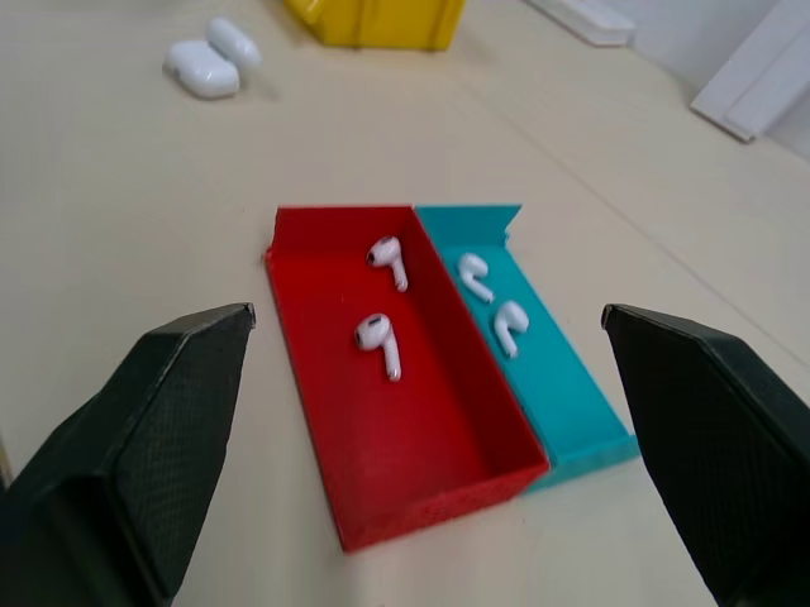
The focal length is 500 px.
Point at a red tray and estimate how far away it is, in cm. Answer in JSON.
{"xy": [418, 452], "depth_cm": 21.0}
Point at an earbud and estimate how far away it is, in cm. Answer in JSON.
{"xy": [375, 331], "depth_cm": 23.5}
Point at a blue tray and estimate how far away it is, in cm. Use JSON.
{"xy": [547, 388], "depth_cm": 24.9}
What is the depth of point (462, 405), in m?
0.230
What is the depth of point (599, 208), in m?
0.396
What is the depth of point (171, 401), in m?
0.066
